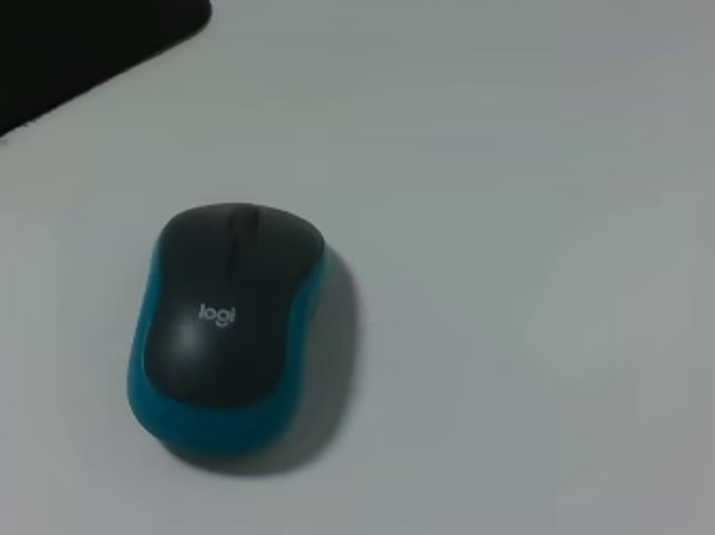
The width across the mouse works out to 52 millimeters.
